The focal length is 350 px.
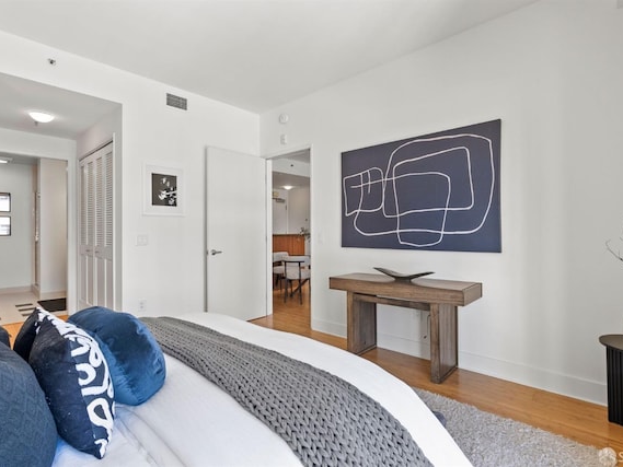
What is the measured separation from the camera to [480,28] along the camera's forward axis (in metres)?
2.70

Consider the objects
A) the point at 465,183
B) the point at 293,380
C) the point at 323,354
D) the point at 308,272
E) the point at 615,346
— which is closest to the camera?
the point at 293,380

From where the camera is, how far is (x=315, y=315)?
13.0 ft

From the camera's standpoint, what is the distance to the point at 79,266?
4766mm

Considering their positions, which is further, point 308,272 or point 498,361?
point 308,272

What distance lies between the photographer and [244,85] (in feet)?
12.5

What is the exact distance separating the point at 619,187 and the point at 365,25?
6.78 feet

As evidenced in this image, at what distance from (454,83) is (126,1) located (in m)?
2.49

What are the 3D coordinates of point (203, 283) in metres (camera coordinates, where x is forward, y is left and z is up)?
(4.12, 1.24, -0.58)

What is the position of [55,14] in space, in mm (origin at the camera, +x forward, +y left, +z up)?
(2623, 1850, 1583)

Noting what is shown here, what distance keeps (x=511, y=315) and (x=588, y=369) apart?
0.53 meters

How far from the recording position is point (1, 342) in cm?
107

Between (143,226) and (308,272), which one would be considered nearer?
(143,226)

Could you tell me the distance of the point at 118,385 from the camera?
1.08 m

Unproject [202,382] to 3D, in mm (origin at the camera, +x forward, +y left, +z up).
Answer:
(1191, 363, -495)

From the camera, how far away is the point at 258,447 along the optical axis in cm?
86

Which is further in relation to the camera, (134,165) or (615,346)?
(134,165)

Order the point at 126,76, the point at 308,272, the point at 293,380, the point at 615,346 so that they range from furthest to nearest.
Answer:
the point at 308,272 → the point at 126,76 → the point at 615,346 → the point at 293,380

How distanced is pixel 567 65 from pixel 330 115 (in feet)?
6.97

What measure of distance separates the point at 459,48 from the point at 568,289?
1996 millimetres

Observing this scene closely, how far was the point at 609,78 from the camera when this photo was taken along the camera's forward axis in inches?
84.8

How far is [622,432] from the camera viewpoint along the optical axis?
6.13ft

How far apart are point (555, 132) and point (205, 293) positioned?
12.0ft
